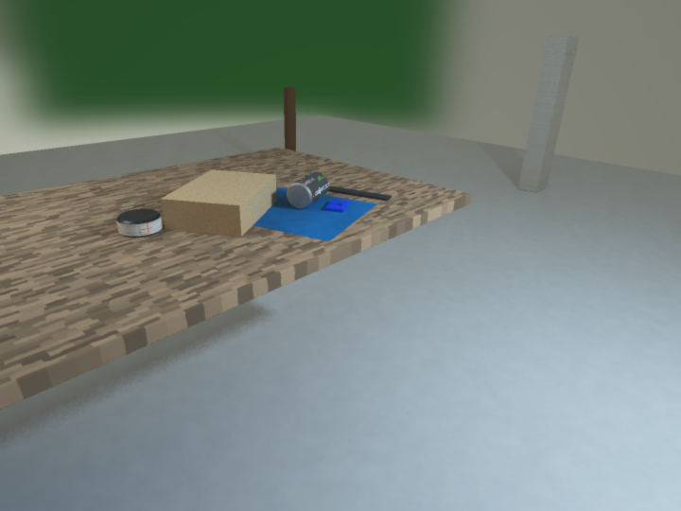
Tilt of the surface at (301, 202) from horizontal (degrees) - 89 deg
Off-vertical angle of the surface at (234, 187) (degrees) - 90 deg
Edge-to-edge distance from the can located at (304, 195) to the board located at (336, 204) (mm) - 26 millimetres
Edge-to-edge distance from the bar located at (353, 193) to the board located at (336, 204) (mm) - 71 millimetres
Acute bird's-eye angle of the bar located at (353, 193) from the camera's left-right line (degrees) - 25 deg
